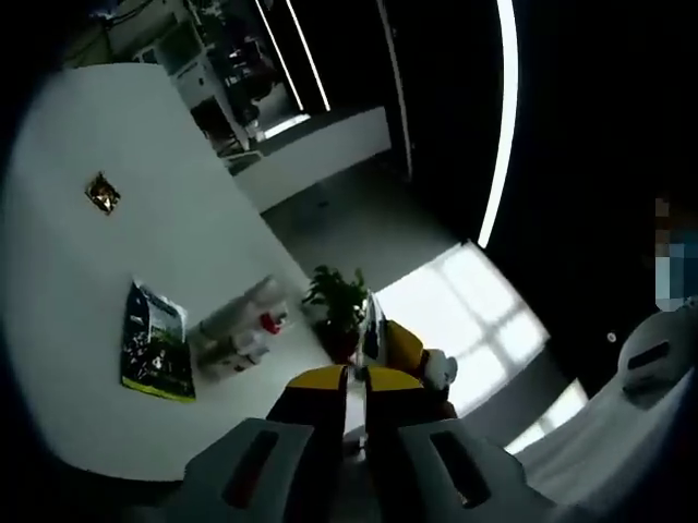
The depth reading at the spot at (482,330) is 7 feet.
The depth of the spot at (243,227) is 3 feet.
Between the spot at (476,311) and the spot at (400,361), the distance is 9 feet.
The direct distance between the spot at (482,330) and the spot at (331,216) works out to 9 feet.
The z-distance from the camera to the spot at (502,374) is 6 feet.
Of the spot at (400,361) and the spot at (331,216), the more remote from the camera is the spot at (331,216).
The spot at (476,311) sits 8 feet from the camera.
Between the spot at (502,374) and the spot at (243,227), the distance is 9 feet.
